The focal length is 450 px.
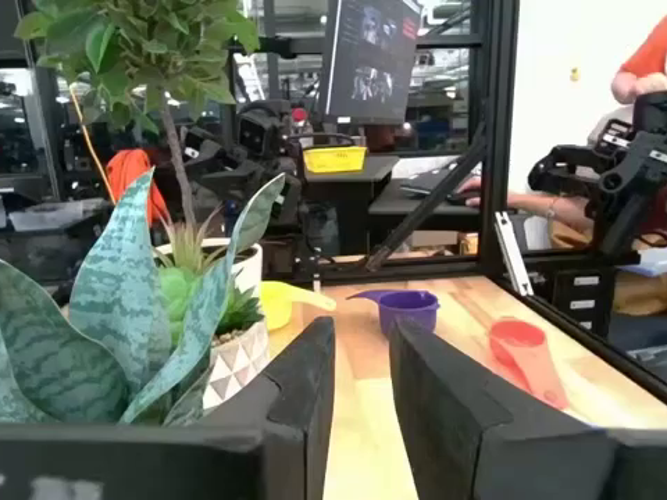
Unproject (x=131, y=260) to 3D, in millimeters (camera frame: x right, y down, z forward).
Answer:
(-100, 5, 218)

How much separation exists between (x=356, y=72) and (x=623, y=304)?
0.815 metres

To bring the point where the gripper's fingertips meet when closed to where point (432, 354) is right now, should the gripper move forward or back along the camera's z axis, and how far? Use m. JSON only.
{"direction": "back", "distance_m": 0.027}

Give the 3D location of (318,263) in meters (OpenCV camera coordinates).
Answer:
(-0.027, 0.024, 0.820)

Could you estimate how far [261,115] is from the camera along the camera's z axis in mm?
598

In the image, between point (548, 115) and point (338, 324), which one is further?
point (548, 115)

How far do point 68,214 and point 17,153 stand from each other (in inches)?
56.09

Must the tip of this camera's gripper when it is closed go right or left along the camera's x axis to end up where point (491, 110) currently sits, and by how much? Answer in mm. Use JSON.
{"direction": "right", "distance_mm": 250}

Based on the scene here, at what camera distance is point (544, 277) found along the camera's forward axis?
0.829 meters

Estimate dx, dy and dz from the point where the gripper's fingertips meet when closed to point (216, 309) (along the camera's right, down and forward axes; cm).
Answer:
(-5.2, 0.2, 6.2)

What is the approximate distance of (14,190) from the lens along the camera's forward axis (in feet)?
6.589

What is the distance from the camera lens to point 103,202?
2.237m

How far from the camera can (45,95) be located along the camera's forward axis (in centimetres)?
266.2

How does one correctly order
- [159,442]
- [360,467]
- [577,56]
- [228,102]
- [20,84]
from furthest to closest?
[20,84] > [577,56] > [228,102] > [360,467] > [159,442]

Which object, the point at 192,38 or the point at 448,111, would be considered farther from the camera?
the point at 448,111

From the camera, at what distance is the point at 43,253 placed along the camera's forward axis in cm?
200.8

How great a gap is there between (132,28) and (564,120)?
271.2 cm

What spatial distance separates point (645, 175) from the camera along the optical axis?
74.2 centimetres

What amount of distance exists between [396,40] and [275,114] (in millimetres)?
815

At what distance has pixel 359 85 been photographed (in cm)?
112.3

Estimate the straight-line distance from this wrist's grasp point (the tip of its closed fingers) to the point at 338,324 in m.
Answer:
0.536

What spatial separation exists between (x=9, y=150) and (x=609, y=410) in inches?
144.80

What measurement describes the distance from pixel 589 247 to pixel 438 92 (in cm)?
293.2

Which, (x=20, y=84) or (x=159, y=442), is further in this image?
(x=20, y=84)

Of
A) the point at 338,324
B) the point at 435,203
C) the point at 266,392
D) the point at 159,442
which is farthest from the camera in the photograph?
the point at 435,203

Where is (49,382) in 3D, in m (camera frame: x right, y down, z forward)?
(-0.115, 0.054, 0.176)

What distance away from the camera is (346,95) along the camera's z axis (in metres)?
1.075
